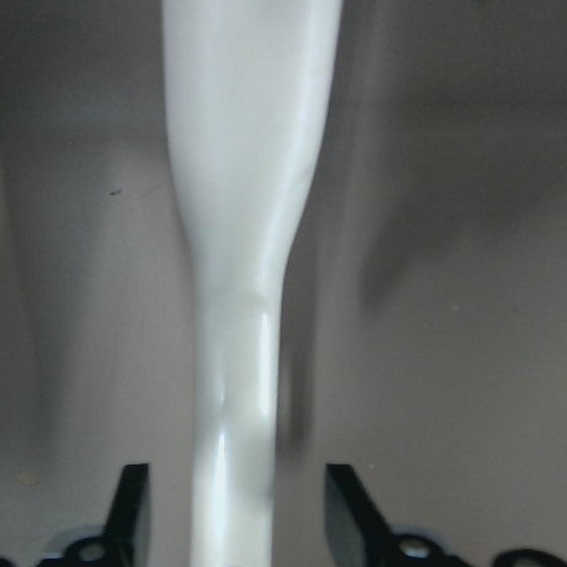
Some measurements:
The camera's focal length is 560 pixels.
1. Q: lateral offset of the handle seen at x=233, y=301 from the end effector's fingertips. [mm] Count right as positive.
-4
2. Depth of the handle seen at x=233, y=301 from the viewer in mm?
151
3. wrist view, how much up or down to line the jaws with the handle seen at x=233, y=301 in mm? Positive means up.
56
